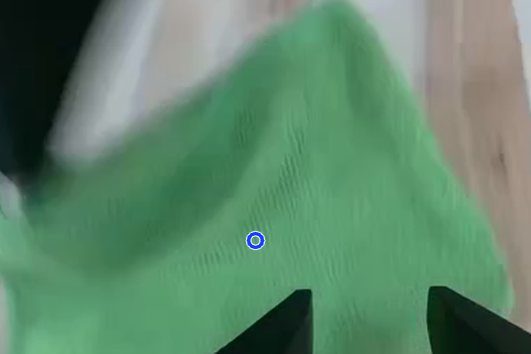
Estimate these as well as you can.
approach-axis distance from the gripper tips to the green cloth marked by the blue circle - 6 cm
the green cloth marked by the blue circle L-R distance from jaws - left by 4 cm
